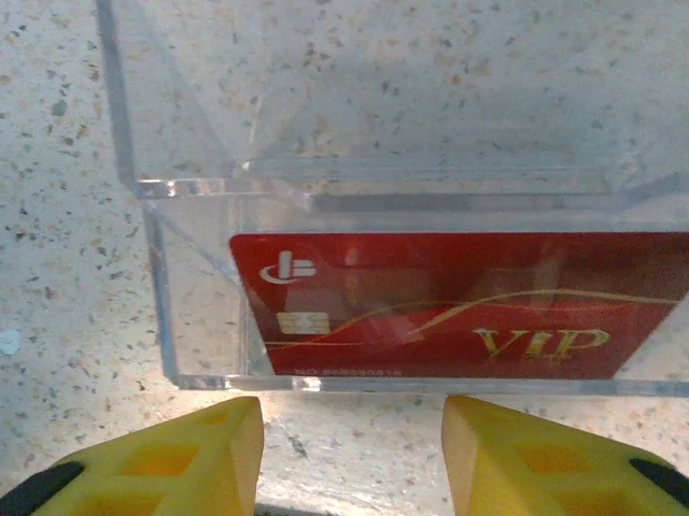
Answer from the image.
**what's the real distance the point at x=95, y=357 to the point at x=584, y=17
(Unit: millimeters) Number only.**
167

**how far is it the point at x=139, y=40 to the point at x=661, y=428
(Unit: millimeters) Number only.**
182

**What is the distance between the camera and the point at x=328, y=149 in millimeters? Number only.**
117

**Is the point at x=139, y=40 less than 200 millimeters out from the lens?**
yes

**Checking: how far is the point at x=70, y=350 from my camera right now in millimeters? Number only.**
125

**Not the pixel distance, the real one: how far is the point at x=70, y=350 from the point at x=404, y=192 in millimeters? Number only.**
109

**the camera and the point at x=95, y=357 less than 90 millimeters apart?**
no

